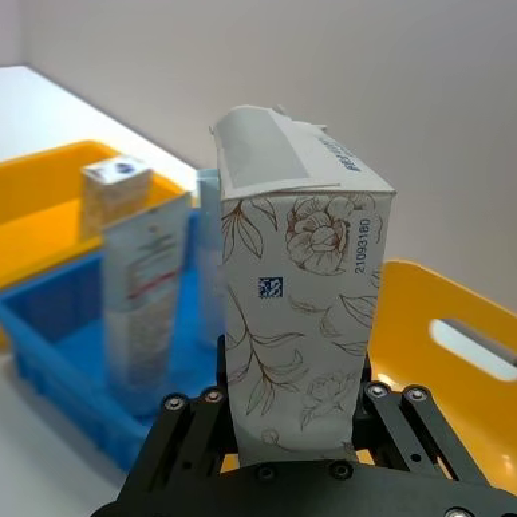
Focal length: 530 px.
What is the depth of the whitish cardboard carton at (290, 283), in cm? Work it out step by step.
True size ~ 3.5 cm
Endpoints: (221, 285), (379, 282)
Size in the image = sqrt((379 - 221)**2 + (285 - 282)**2) = 158 px
Depth = focal length * true size / size in the image = 530 * 3.5 / 158 = 11.7 cm
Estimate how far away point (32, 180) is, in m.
0.571
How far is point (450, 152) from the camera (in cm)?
48.8
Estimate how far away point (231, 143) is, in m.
0.138
